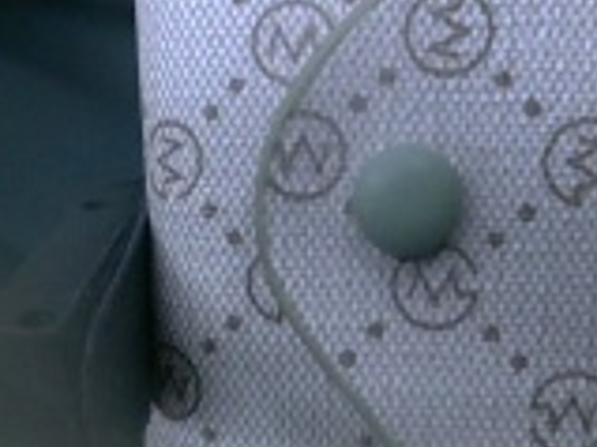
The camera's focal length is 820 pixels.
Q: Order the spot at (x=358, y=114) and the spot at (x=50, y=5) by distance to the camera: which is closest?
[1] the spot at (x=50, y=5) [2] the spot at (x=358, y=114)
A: 2
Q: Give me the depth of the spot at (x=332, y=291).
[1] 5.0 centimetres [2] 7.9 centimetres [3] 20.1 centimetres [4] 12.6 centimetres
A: 2
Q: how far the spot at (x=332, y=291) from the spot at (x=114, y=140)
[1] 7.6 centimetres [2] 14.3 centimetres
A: 2
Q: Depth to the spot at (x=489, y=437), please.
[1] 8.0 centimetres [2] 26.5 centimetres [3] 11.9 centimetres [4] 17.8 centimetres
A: 1
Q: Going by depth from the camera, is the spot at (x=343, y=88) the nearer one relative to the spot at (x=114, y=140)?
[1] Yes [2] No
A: 1
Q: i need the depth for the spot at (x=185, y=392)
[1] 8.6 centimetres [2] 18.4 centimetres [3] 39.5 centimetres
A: 1
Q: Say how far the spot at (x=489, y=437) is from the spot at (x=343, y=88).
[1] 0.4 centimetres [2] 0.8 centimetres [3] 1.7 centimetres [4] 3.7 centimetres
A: 4
